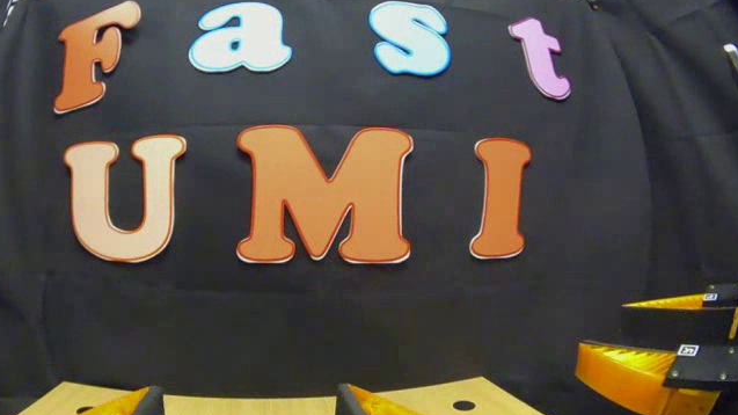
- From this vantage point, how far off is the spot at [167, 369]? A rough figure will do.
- That's 28 inches.
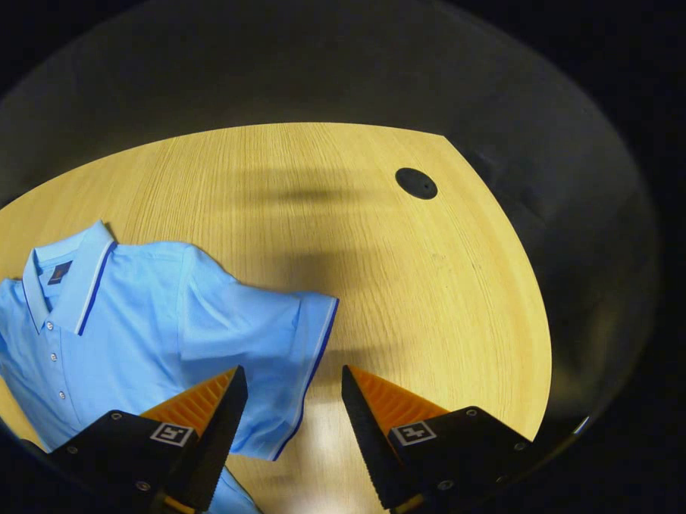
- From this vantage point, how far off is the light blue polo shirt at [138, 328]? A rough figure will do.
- That's 5 inches.
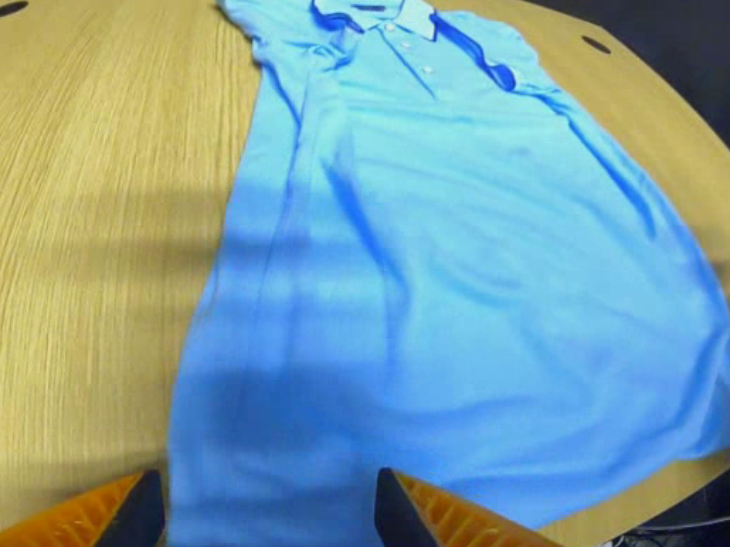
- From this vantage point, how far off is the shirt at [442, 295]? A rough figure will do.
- That's 10 inches.
